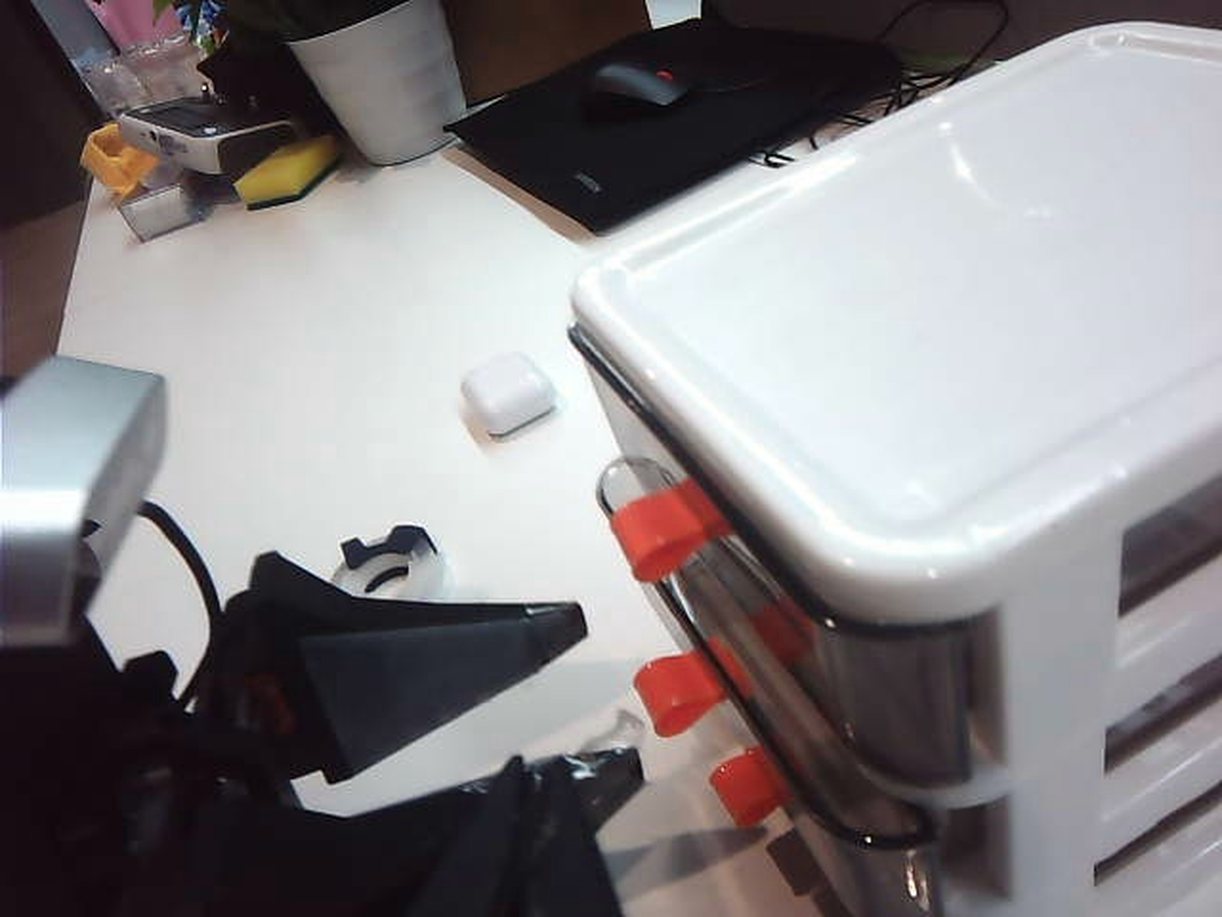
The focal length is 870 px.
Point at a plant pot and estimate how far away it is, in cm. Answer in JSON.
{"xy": [384, 71], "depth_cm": 84.2}
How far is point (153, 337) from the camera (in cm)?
71.6
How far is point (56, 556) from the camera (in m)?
0.13
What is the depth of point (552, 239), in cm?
63.5
